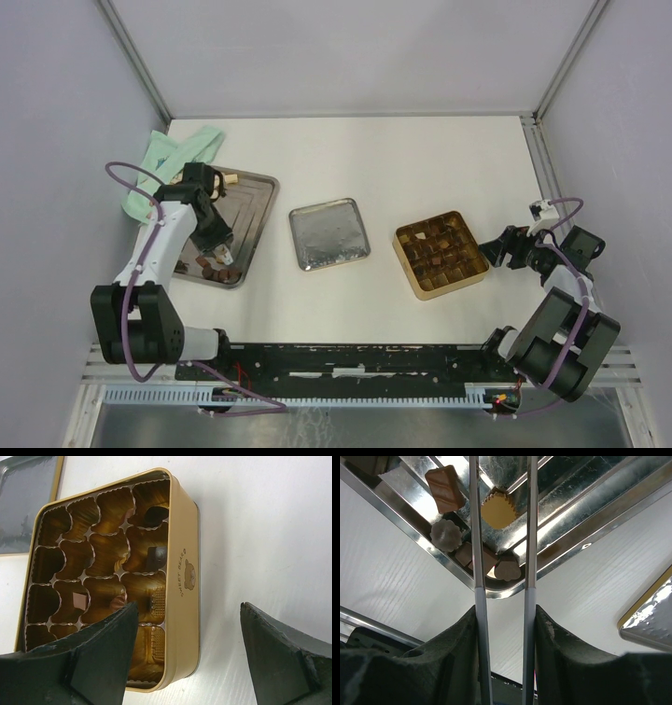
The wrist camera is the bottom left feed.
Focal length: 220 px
Input: Fingertips: closer than 10 cm to the gold tin near [184, 559]? (yes/no)
Output: yes
